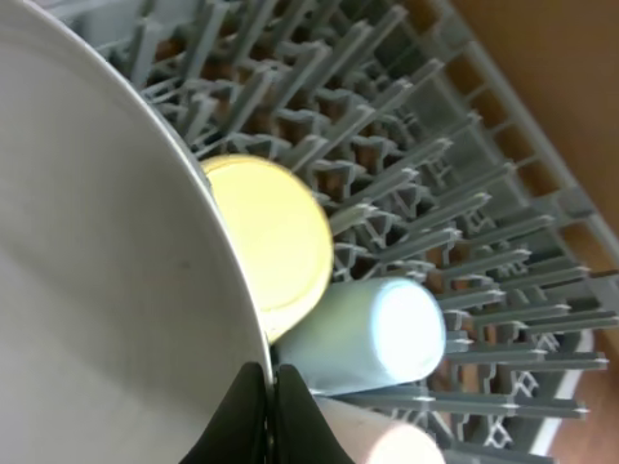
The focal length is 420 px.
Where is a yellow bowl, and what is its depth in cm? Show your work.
Position in the image: (277, 245)
Edge pixels: (251, 157), (309, 311)
Size in the image = sqrt((309 - 251)^2 + (311 - 157)^2) = 165 px
Real size ≈ 9.2 cm
Distance = focal length * real size / size in the image = 420 * 9.2 / 165 = 23.4 cm
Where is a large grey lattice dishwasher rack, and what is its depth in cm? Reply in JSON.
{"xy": [477, 168], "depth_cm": 41.8}
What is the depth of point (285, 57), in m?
0.379
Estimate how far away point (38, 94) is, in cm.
10.5
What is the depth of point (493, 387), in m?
0.386
